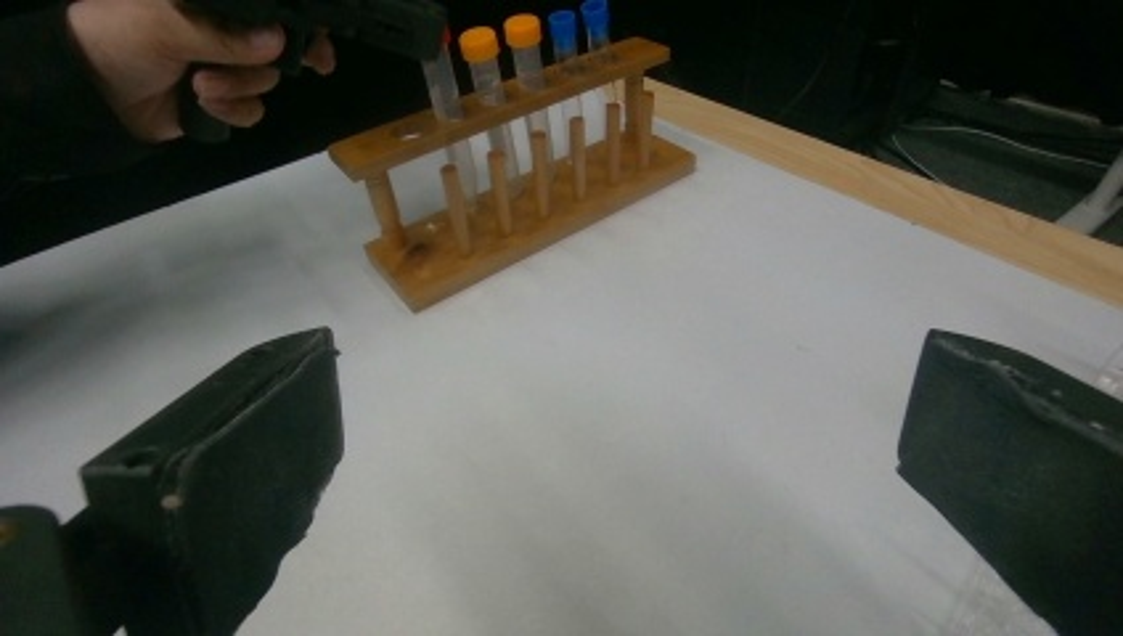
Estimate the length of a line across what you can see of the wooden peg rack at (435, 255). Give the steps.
Physical size ~ 19.6 cm
Edge pixels: (381, 225), (649, 123)
Size in pixels = sqrt((649 - 381)**2 + (225 - 123)**2) = 287 px
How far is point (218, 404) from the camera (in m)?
0.066
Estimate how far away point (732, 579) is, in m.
0.222
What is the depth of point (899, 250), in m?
0.357
